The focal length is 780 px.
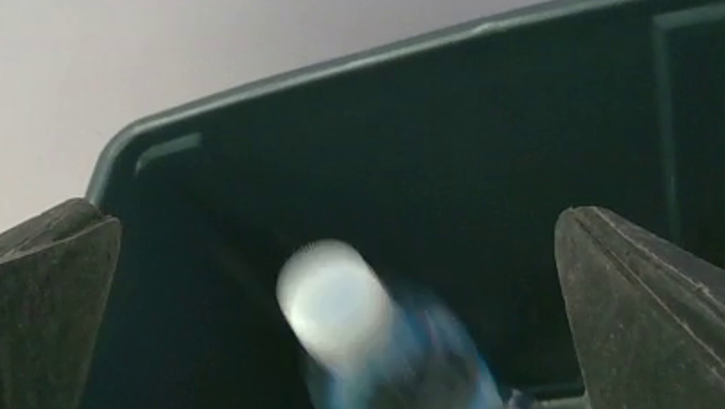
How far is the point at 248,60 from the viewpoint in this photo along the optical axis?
475mm

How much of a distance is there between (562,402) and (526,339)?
0.063 m

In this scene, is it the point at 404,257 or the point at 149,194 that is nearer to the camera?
the point at 149,194

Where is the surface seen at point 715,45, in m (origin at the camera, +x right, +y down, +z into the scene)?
(0.145, -0.065, 0.315)

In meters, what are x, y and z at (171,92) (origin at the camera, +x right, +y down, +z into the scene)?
(-0.123, -0.073, 0.492)

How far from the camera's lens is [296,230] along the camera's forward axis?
1.423 ft

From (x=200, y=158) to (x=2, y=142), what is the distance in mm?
209

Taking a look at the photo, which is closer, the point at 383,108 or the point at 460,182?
the point at 383,108

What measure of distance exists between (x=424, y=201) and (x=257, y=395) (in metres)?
0.145

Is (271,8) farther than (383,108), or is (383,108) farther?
(271,8)

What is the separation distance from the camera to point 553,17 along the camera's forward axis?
318 millimetres

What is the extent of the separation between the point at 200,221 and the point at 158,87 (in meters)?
0.116

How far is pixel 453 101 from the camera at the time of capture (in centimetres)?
35.6

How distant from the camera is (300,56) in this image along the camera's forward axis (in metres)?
0.475

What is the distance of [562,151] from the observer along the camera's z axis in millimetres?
379

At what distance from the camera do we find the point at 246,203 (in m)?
0.417

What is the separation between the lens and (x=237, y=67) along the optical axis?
0.478m

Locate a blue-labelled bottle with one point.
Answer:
(408, 391)
